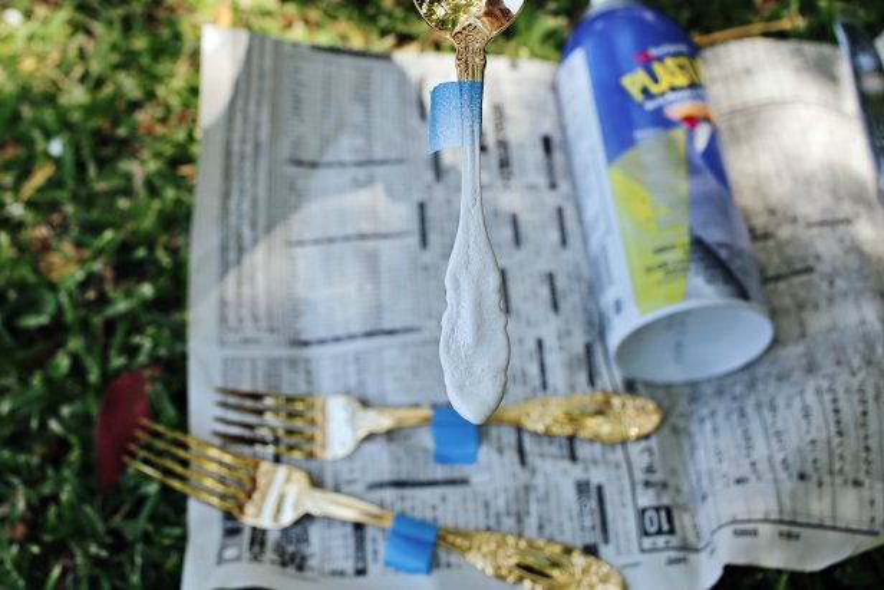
Width-wise, the blue painter's tape at (455, 115) comes in at 2.2 centimeters.
For the fork at (359, 422) versus the fork tine at (190, 473), the larger object is the fork.
The fork tine at (190, 473) and the blue painter's tape at (455, 115) differ in depth, and the closer of them is the blue painter's tape.
The span of the ornate gold handle at (553, 418) along its longest direction is 12.6 centimeters.
Measured from the camera, the fork at (359, 422) is 60.1 centimeters away.
The photo places the ornate gold handle at (553, 418) at a depth of 59.9 centimeters.
